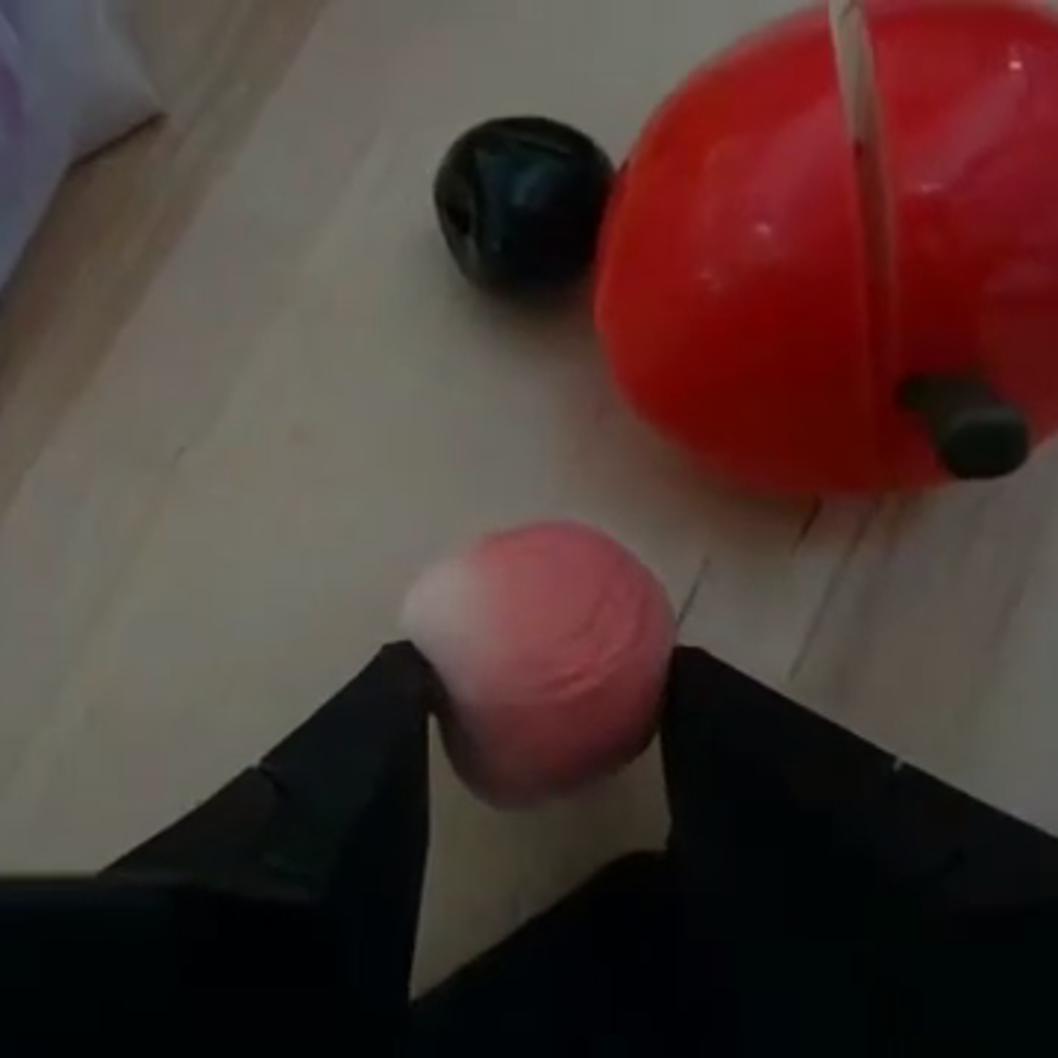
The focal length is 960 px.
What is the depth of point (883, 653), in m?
0.13
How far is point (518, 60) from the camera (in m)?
0.15
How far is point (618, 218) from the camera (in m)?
0.11
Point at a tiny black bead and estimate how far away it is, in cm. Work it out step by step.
Position in the image: (521, 198)
Edges: (494, 292), (539, 119)
Apparent span = √((539 − 494)² + (292 − 119)²) = 179 px
Physical span ≈ 2.3 cm
Depth = focal length × physical span / apparent span = 960 × 2.3 / 179 = 12.3 cm
